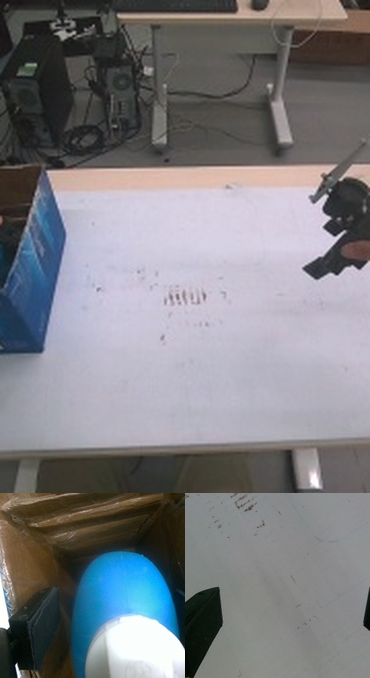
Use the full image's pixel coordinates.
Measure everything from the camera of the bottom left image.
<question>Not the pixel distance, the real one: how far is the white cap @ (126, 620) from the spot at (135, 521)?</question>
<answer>11.0 cm</answer>
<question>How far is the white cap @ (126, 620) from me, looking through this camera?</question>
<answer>5.1 cm</answer>
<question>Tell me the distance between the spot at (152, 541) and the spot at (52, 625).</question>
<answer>11.4 cm</answer>
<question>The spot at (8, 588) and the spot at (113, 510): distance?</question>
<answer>8.2 cm</answer>
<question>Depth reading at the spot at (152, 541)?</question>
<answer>14.8 cm</answer>
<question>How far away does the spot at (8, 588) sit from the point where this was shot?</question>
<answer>8.3 cm</answer>
